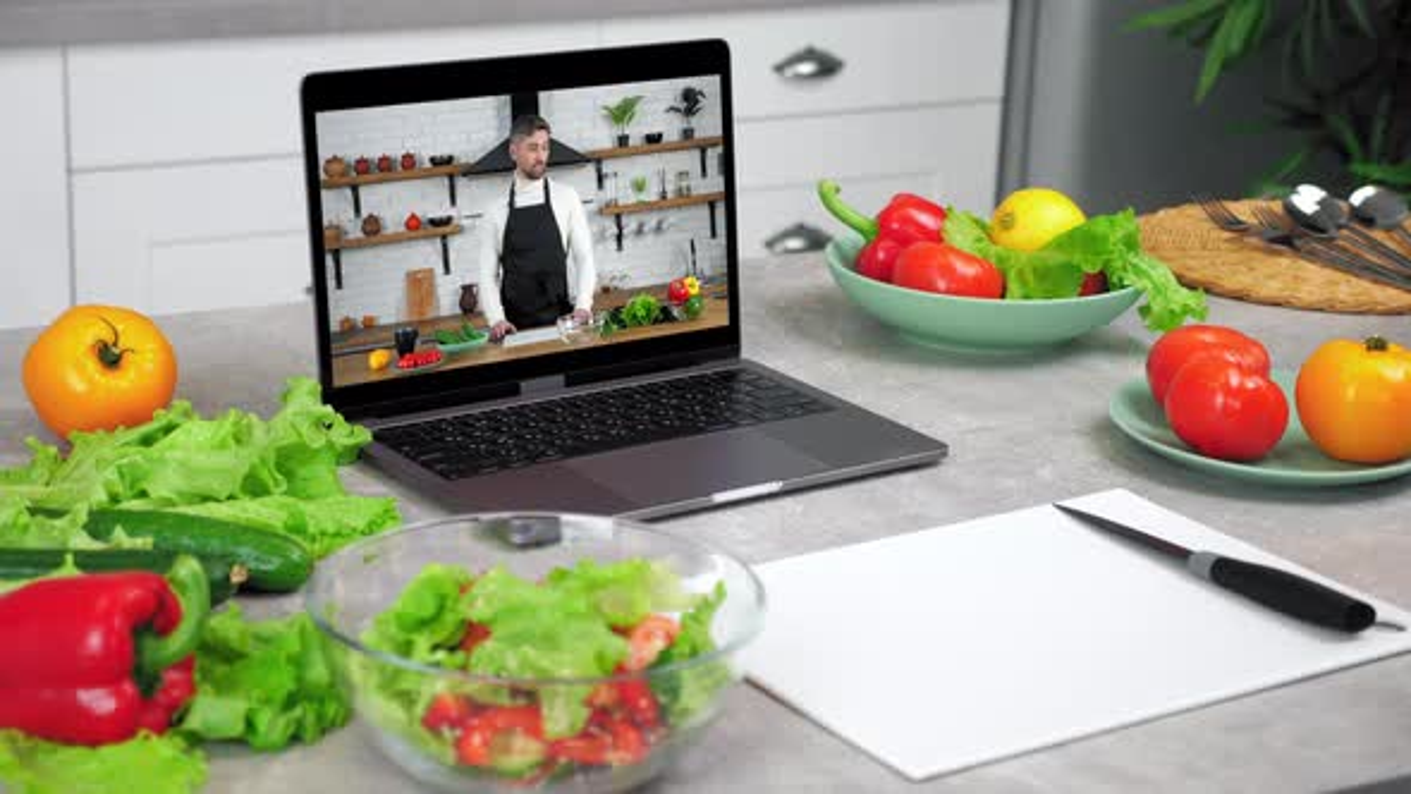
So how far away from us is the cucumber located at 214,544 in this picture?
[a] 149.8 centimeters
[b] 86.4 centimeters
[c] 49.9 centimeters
a
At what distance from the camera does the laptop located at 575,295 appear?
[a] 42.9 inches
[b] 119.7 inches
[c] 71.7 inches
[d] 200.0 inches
c
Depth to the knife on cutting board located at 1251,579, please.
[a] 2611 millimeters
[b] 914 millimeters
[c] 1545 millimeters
c
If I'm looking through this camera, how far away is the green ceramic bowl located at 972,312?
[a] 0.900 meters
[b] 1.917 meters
b
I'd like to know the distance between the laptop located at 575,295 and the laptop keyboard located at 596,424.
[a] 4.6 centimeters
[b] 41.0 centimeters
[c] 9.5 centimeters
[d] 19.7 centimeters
c
